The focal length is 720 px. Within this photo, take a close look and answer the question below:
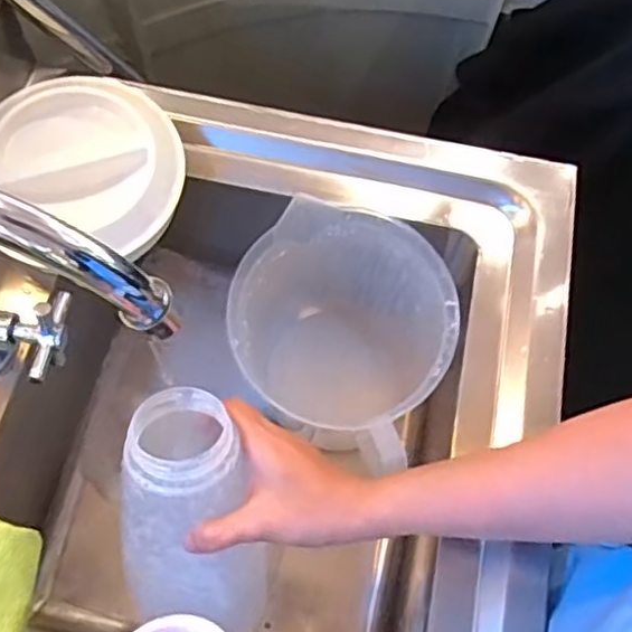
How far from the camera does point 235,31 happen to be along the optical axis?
820 mm

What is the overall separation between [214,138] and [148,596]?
0.346m

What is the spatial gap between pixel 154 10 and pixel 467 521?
0.615 metres

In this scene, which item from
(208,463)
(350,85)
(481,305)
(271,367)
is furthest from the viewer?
(350,85)

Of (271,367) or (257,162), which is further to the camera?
(271,367)

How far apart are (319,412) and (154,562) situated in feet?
0.766

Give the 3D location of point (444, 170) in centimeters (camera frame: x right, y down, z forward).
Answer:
(10.4, -11.9, 58.3)

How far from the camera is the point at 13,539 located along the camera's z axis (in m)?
0.459

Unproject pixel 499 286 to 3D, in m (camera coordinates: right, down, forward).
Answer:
(0.139, -0.024, 0.559)

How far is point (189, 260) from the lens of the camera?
2.418 feet

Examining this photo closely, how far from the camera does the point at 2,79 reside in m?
0.612

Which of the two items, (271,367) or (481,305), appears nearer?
(481,305)

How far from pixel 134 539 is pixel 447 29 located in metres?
0.696

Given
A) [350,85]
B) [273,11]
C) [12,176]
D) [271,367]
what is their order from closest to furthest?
[12,176] < [271,367] < [273,11] < [350,85]

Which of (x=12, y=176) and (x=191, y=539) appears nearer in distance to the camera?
(x=191, y=539)

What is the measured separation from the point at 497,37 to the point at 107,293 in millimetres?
635

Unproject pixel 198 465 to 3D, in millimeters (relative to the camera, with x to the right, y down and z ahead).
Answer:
(-70, 87, 434)

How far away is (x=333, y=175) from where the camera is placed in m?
0.579

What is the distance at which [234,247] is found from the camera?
68.1 cm

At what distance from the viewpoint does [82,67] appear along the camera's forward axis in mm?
586

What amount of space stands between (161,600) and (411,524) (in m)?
0.187

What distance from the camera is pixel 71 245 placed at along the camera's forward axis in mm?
258

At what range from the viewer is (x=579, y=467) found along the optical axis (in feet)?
1.287
